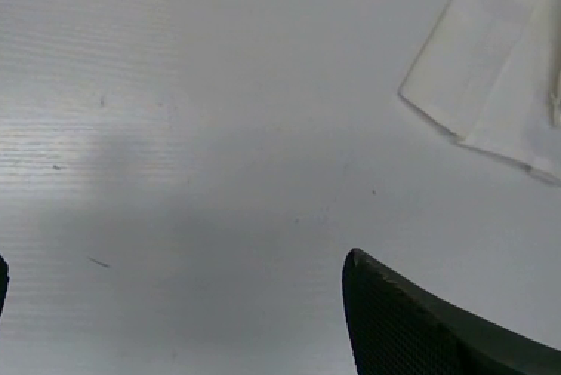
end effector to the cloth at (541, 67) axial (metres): 0.206
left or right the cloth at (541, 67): right
